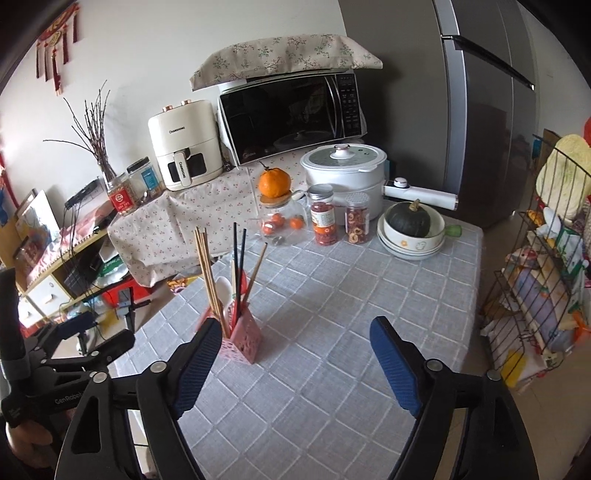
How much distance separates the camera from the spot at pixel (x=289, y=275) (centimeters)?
51.9 centimeters
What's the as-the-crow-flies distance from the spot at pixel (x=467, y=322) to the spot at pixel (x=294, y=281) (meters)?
0.378 meters
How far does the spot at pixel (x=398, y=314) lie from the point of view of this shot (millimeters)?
392 millimeters
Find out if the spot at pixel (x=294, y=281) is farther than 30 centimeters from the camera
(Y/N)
Y
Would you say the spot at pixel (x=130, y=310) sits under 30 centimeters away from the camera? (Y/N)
N
